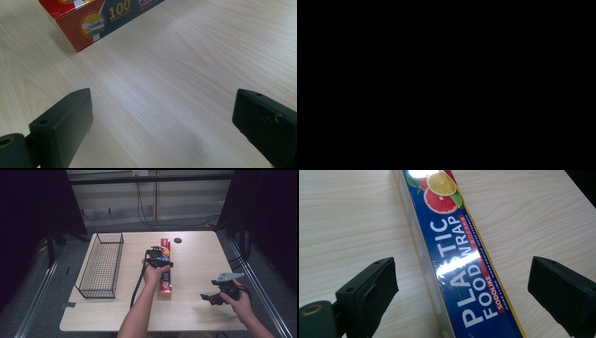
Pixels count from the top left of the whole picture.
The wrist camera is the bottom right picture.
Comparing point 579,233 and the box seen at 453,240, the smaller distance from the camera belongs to the box seen at 453,240.
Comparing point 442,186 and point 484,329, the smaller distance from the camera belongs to point 484,329.
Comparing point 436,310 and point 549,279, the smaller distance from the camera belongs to point 549,279.
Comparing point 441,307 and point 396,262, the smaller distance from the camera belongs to point 441,307.
